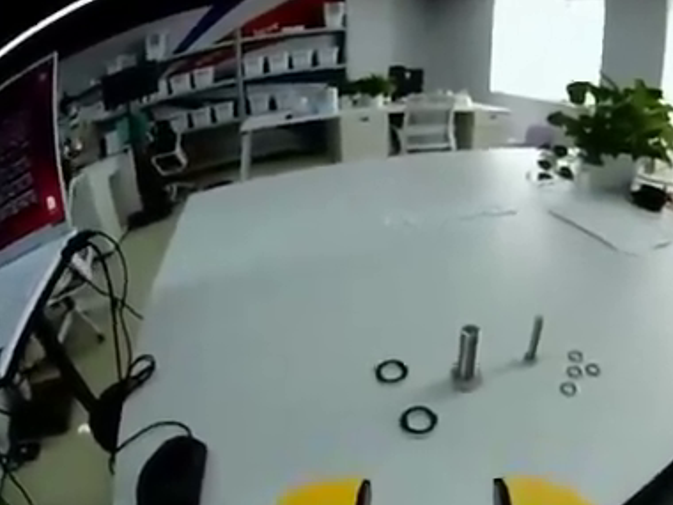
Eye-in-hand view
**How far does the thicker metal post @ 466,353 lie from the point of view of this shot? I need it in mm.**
334mm

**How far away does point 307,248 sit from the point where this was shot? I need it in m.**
0.678m

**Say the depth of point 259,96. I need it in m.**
5.363m

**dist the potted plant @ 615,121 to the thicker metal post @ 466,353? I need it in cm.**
93.3cm

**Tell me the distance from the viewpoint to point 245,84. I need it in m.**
5.283m

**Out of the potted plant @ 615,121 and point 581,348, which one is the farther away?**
the potted plant @ 615,121

